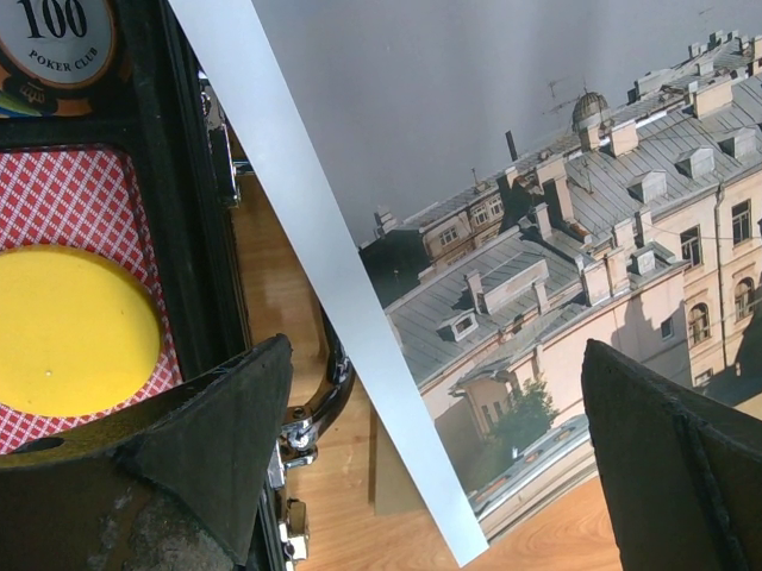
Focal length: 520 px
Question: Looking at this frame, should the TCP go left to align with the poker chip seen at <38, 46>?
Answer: Yes.

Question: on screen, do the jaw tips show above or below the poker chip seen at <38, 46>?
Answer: Below.

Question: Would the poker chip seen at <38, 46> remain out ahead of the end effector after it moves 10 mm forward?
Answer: Yes.

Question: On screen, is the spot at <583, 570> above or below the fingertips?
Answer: Below.

